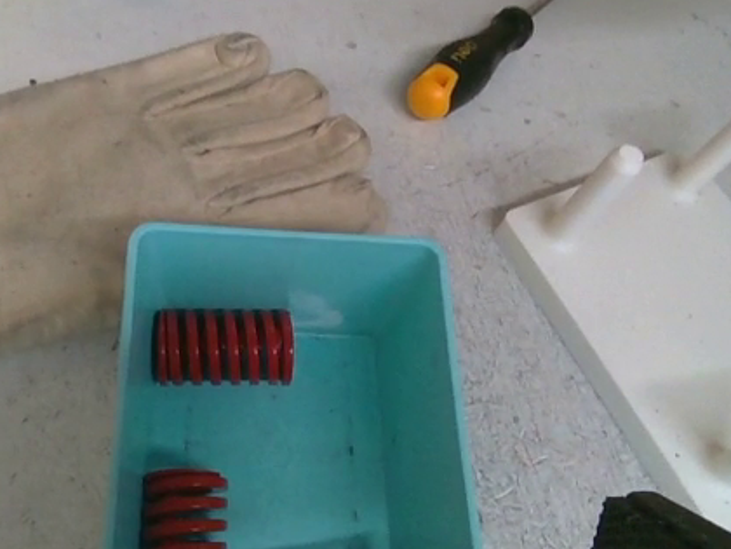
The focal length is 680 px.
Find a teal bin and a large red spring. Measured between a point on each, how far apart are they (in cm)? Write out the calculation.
Teal bin: at (345, 462), depth ≈ 26.8 cm
Large red spring: at (213, 345), depth ≈ 25.6 cm
Gap across the image ≈ 6.9 cm
Depth gap = 26.8 − 25.6 = 1.2 cm
Straight-line distance = √(gap across the image² + depth gap²) = √(6.9² + 1.2²) = 7.0 cm
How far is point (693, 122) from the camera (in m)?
0.380
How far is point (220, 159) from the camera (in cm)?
30.3
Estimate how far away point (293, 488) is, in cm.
26.1
